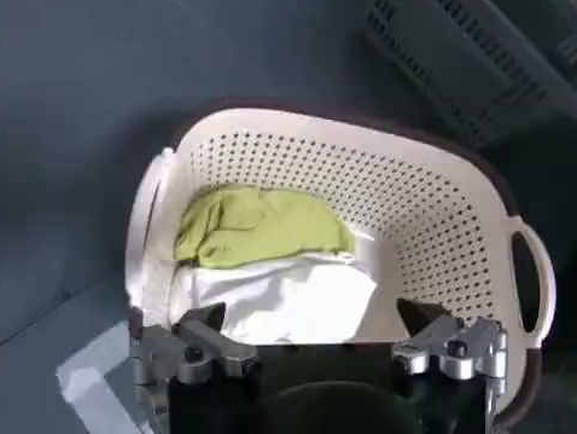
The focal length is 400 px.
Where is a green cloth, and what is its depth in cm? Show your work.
Pixel: (262, 223)
Opposite edges: (264, 187), (264, 260)
Span in the image = 260 − 187 = 73 px
Actual span ≈ 9.1 cm
Depth = focal length × actual span / span in the image = 400 × 9.1 / 73 = 49.9 cm
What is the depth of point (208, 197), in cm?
44.3
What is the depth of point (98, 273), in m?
0.505
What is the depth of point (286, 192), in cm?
50.4
